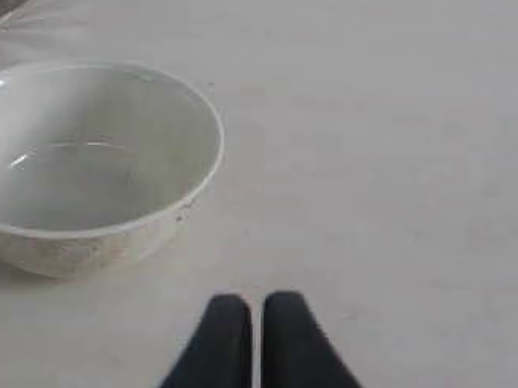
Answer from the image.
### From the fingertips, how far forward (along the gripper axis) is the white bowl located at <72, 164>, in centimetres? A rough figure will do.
27 centimetres

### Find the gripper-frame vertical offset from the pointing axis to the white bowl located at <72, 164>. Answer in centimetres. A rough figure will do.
8 centimetres down

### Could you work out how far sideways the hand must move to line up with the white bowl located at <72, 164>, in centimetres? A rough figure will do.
9 centimetres to the left

